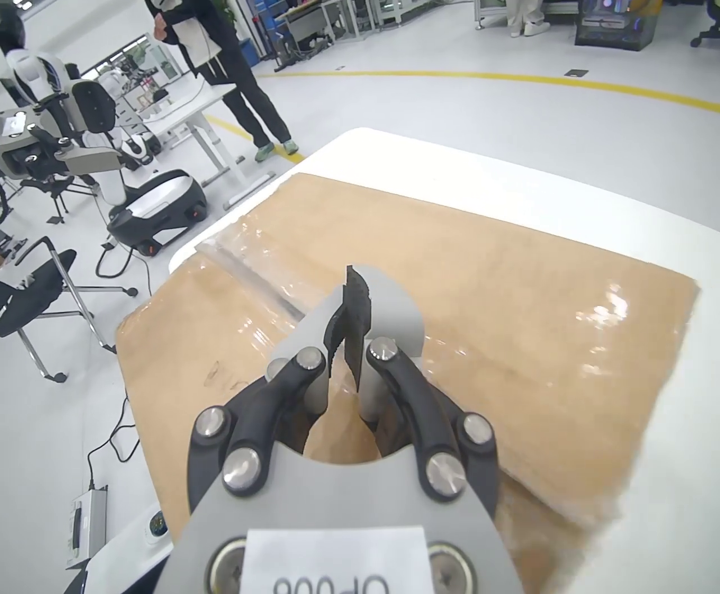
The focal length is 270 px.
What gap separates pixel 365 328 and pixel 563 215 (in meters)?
0.376

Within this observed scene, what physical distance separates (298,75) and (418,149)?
14.329ft

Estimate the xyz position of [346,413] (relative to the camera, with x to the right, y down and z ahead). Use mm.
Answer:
(-1, 57, 124)

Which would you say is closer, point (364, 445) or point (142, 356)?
point (364, 445)

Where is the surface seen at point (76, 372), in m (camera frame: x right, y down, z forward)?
(-1.567, 0.472, 1.472)

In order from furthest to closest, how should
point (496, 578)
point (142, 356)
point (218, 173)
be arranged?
point (218, 173) → point (142, 356) → point (496, 578)

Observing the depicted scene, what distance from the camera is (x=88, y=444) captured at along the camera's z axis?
1151 mm

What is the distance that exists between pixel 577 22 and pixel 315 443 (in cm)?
313.9

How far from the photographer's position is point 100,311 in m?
1.721

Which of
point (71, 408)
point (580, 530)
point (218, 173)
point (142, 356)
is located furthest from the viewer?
point (218, 173)

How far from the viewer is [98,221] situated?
2678 mm

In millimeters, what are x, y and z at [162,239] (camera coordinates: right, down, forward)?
(-1355, -366, 1928)

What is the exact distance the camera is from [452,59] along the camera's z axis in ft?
7.585

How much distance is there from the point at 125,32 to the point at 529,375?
7.292 m

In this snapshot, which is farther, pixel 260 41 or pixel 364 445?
pixel 260 41

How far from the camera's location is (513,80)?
1.780 metres

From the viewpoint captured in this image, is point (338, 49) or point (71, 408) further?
point (338, 49)

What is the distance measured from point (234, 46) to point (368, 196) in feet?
7.672

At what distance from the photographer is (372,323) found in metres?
0.097

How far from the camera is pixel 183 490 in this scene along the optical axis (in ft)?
0.433

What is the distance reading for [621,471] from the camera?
2.97 inches

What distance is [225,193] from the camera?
2.174 metres

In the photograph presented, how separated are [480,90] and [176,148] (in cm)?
361.5
